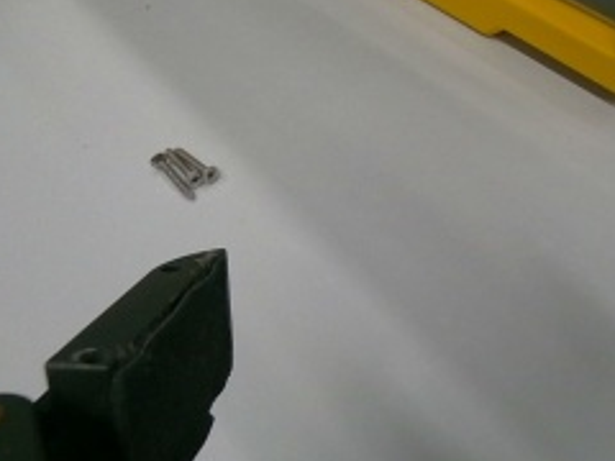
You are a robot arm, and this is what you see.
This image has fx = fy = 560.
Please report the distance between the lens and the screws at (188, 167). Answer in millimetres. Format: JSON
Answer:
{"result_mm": 236}
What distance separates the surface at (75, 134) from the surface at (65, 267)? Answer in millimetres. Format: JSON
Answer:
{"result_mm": 72}
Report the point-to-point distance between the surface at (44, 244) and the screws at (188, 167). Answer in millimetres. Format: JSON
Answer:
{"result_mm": 61}
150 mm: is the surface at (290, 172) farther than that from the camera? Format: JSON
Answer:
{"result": true}
